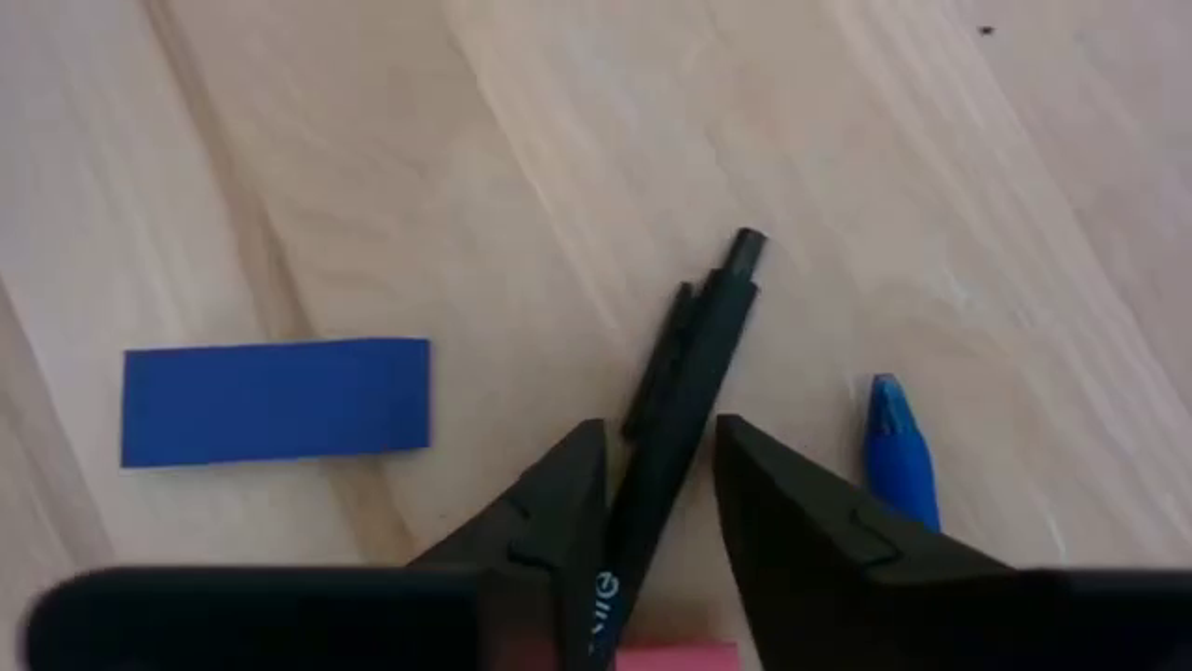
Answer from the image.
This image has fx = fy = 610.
The blue eraser @ [276, 399] has a width of 18 mm.
The span of the blue eraser @ [276, 399] along its longest direction is 47 mm.
The distance from the black pen @ [680, 403] to the blue eraser @ [276, 399] is 64 mm.
